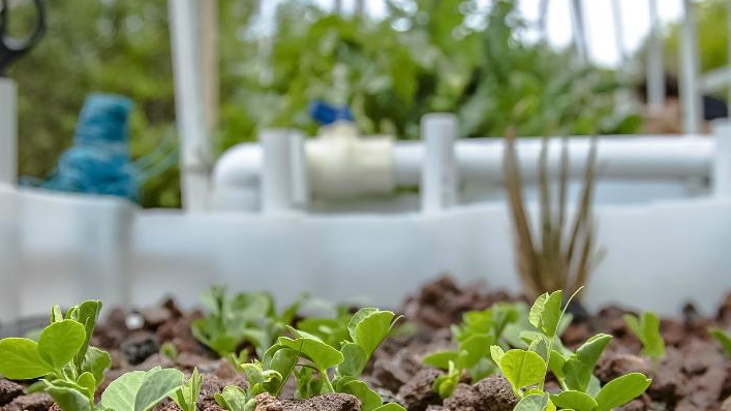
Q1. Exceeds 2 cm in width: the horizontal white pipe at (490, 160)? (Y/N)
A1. Y.

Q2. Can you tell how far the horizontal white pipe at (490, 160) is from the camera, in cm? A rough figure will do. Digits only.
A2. 119

